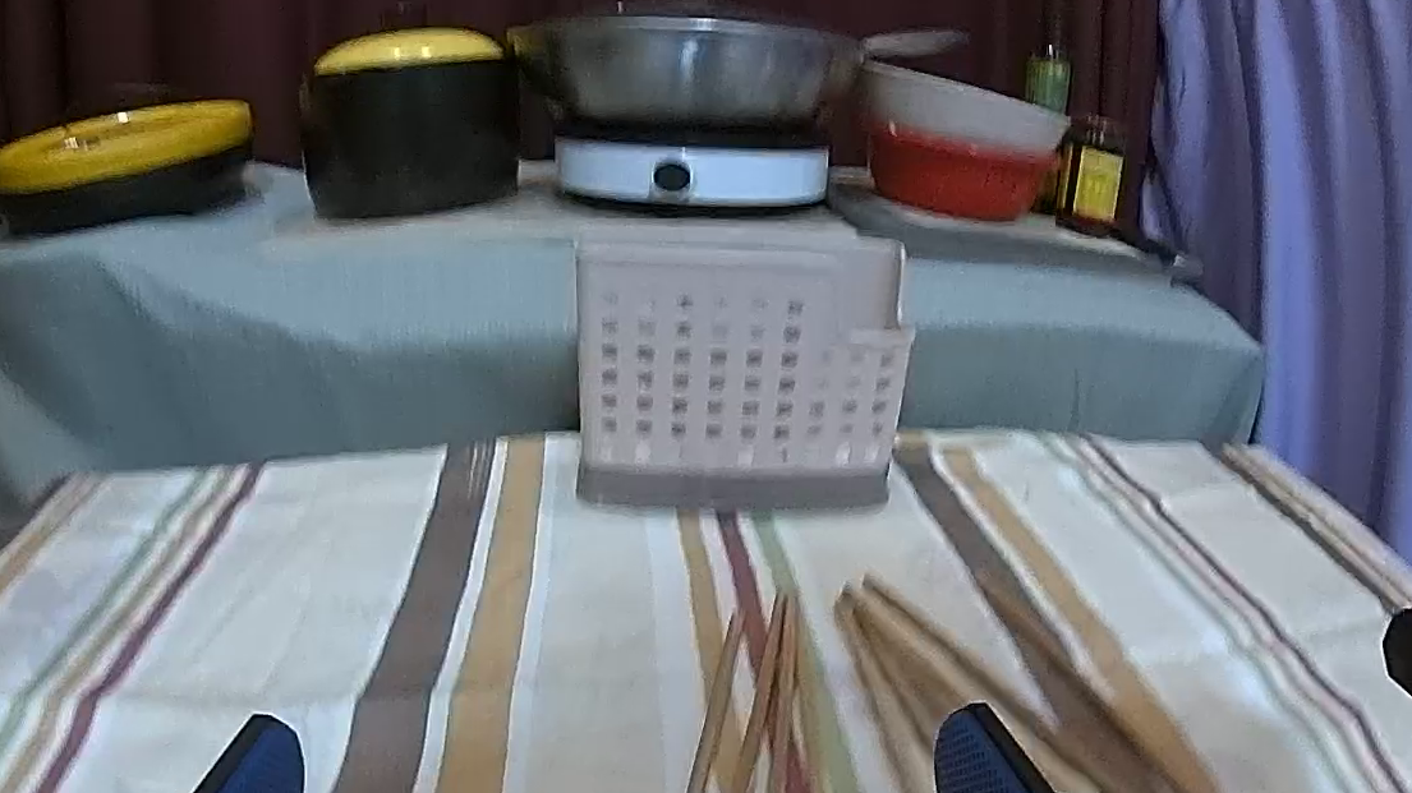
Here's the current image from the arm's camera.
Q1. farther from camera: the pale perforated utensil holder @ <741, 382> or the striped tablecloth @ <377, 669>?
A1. My answer is the pale perforated utensil holder.

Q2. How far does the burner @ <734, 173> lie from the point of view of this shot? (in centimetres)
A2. Roughly 58.1 cm.

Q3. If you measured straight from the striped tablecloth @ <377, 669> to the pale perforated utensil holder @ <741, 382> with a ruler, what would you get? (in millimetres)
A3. They're about 234 mm apart.

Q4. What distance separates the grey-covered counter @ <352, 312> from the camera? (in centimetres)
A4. It's 55.6 cm away.

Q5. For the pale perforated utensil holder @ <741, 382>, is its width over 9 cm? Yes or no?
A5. Yes

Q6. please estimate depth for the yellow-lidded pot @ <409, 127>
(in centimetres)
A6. That's 60.5 cm.

